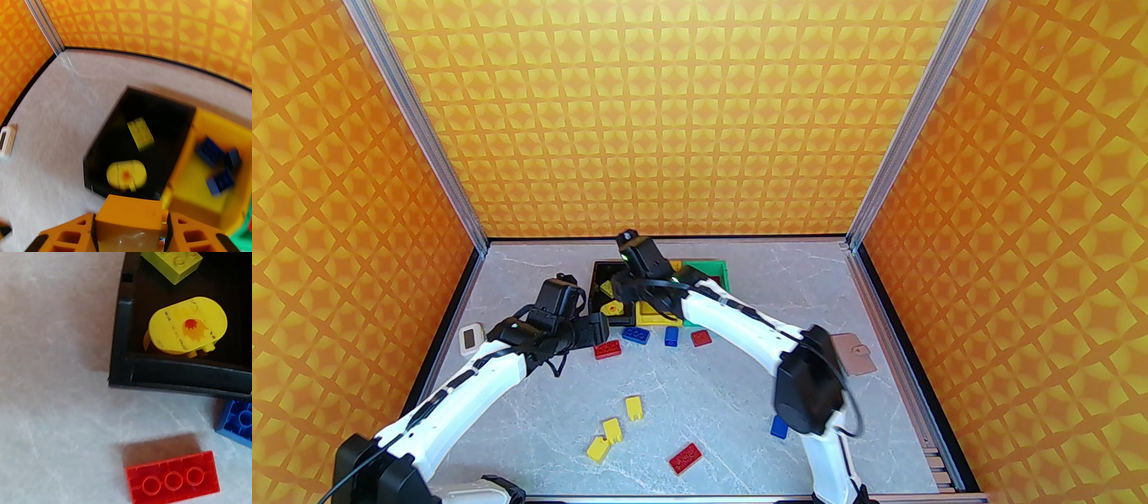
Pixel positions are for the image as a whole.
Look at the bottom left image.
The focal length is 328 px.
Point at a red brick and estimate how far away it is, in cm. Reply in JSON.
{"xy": [171, 479], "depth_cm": 22.9}
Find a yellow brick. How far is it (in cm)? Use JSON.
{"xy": [171, 255], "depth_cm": 26.0}
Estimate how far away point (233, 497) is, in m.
0.254
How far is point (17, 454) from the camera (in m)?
0.230
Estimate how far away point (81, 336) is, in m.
0.257
